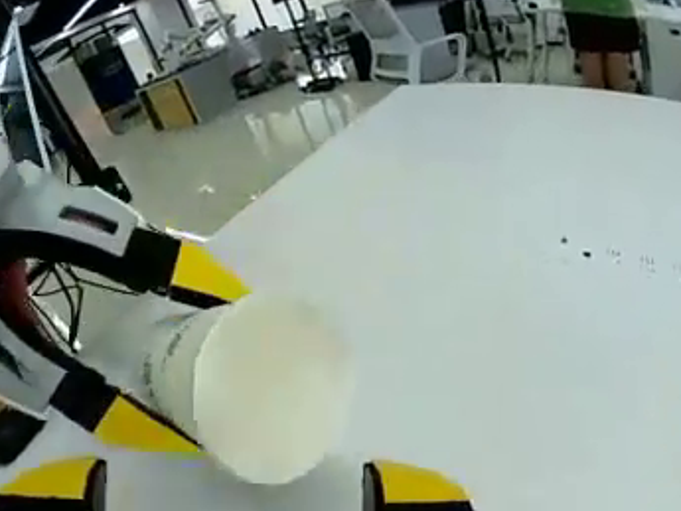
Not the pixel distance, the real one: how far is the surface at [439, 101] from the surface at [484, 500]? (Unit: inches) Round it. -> 32 in
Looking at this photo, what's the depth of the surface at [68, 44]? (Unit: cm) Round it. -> 406 cm
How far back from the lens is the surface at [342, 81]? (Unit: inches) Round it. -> 165 in
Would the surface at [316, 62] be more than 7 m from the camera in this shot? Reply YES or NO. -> NO
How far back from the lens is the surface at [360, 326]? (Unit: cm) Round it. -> 39 cm
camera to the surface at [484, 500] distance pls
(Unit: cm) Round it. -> 23 cm
